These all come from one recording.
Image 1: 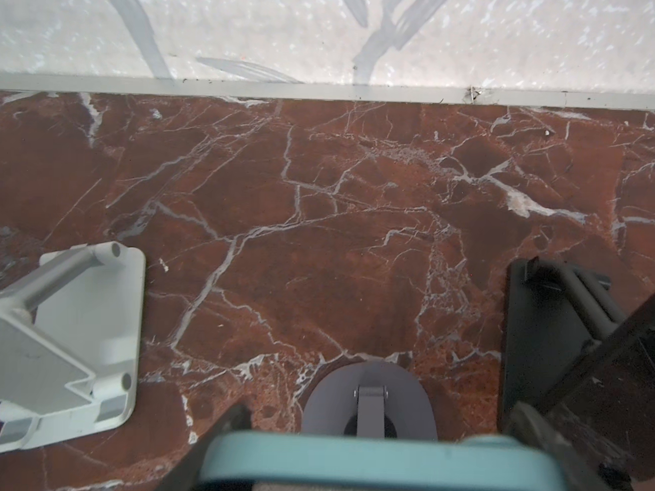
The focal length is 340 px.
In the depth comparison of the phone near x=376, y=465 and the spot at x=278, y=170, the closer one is the phone near x=376, y=465.
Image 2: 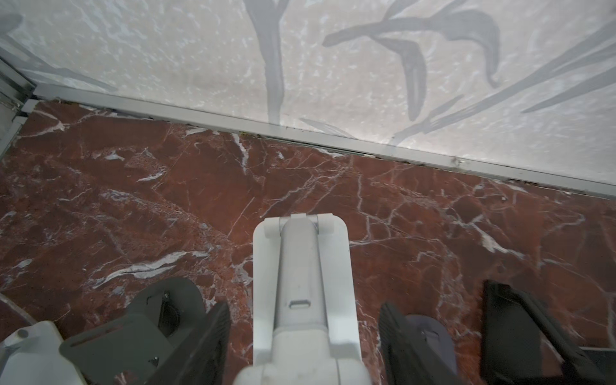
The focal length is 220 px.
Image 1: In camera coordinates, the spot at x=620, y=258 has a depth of 23.1cm.
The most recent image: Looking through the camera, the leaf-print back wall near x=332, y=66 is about 26.0cm away.
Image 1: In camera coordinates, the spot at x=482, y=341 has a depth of 22.2cm.
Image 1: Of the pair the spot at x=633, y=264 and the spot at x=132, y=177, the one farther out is the spot at x=132, y=177.
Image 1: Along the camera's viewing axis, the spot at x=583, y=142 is 27.2cm out.
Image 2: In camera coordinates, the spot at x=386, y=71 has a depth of 25.8cm.
